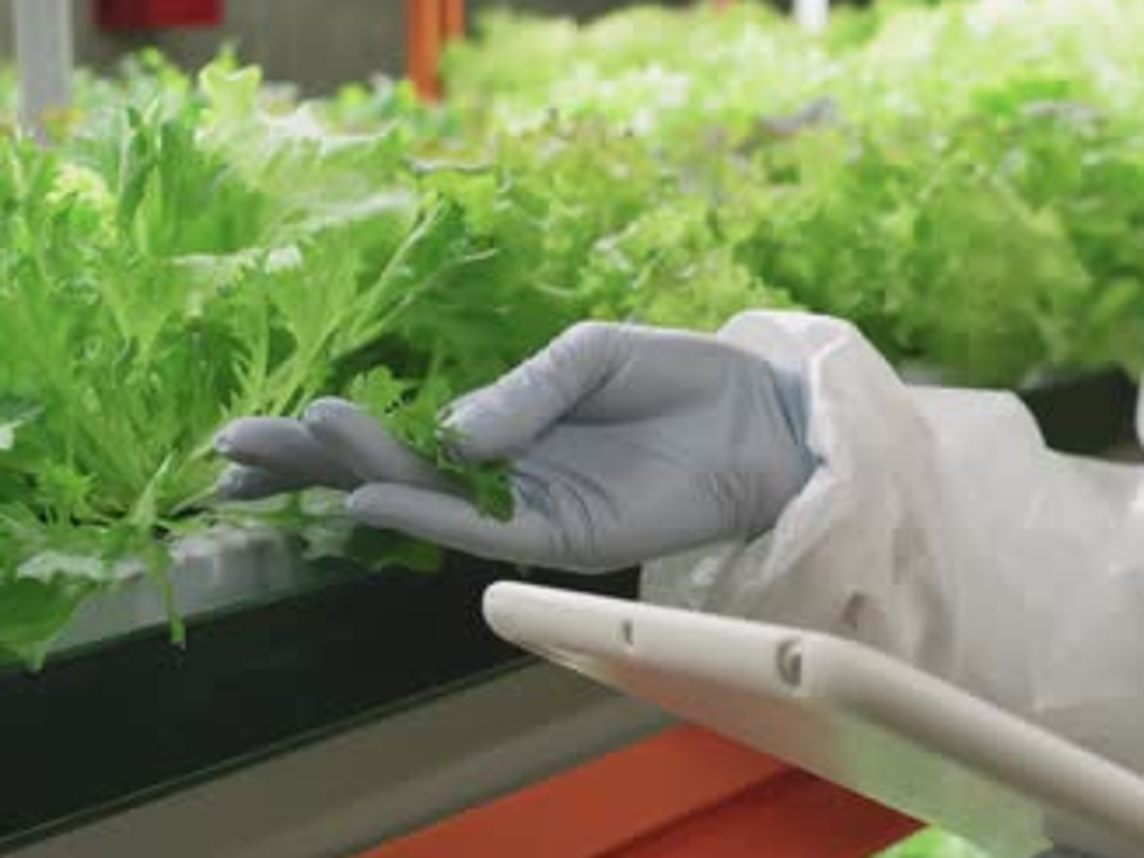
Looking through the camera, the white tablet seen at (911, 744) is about 63.2 cm away.
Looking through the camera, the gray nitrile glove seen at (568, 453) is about 86.7 cm away.
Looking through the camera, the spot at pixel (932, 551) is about 93.3 cm away.
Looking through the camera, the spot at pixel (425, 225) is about 89.8 cm away.
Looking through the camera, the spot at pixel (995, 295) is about 118.8 cm away.
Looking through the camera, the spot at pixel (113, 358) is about 83.0 cm away.
